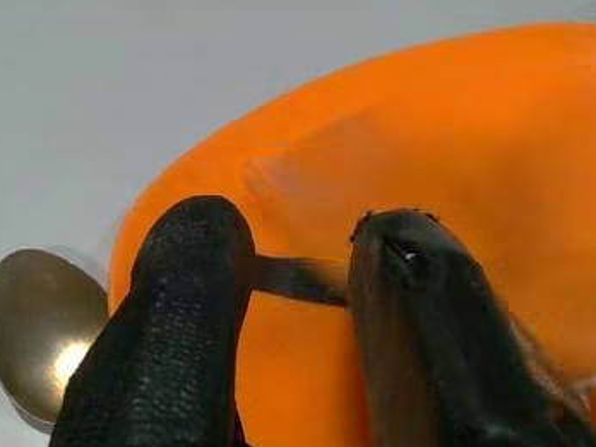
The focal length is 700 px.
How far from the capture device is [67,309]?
209mm

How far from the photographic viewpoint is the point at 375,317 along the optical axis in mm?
86

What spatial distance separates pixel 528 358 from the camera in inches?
2.73

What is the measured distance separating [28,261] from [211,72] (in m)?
0.120

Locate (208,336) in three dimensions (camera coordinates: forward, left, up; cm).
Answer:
(7.0, 0.9, -1.1)

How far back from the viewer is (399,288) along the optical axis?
7.8 cm

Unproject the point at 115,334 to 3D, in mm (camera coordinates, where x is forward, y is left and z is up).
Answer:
(70, 18, -11)

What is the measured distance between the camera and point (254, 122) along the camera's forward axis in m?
0.223

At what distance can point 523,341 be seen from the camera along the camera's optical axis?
0.073m

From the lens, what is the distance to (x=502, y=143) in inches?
8.52

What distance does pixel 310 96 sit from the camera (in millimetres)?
224

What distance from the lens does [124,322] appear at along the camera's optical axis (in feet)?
0.232

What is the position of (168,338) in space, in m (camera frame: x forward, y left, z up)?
(0.068, 0.012, -0.011)

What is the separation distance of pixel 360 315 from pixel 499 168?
134 mm

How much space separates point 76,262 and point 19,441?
6.4cm

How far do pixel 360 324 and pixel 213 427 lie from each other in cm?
3.6

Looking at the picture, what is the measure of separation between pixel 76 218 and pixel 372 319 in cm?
18.8
